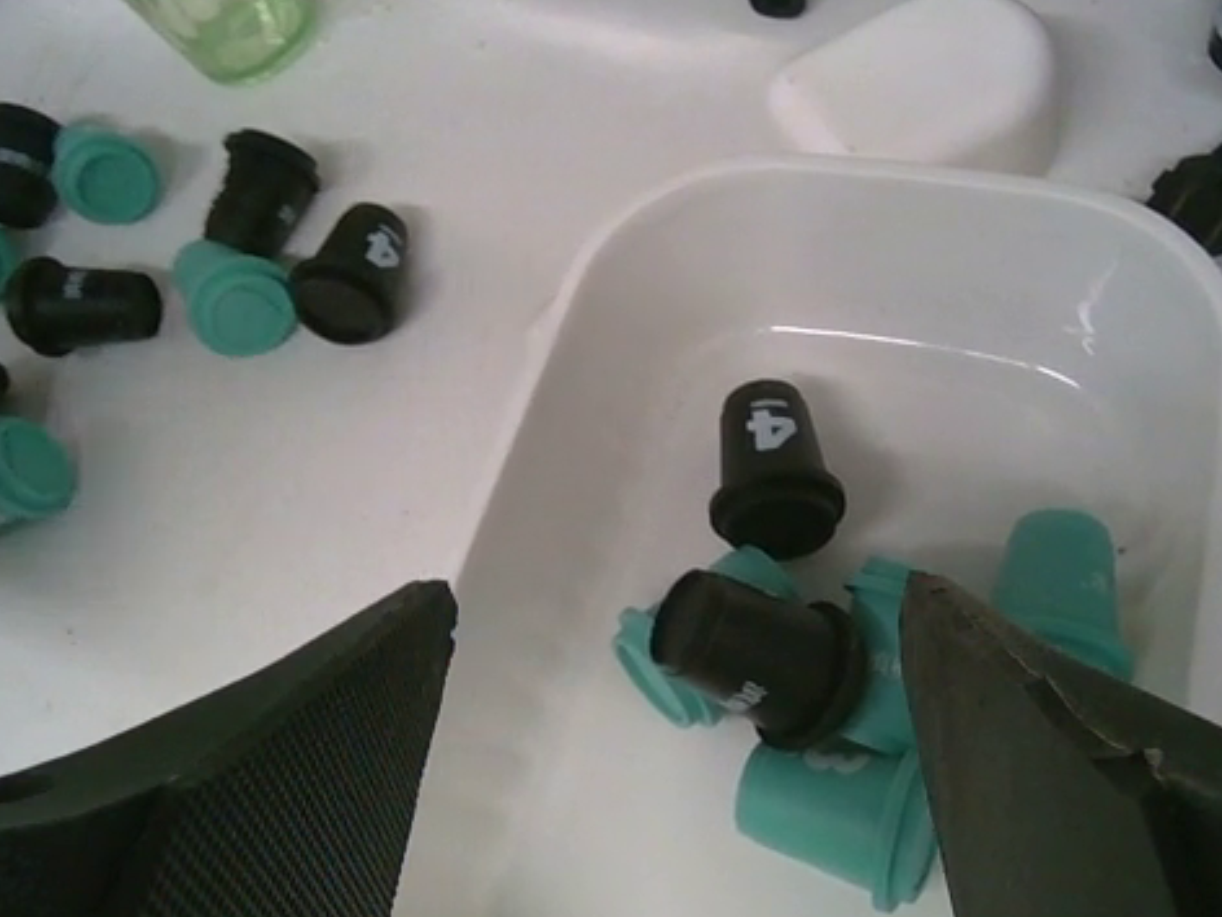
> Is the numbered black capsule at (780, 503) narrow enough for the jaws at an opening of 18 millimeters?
no
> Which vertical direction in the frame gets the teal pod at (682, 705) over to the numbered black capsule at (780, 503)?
up
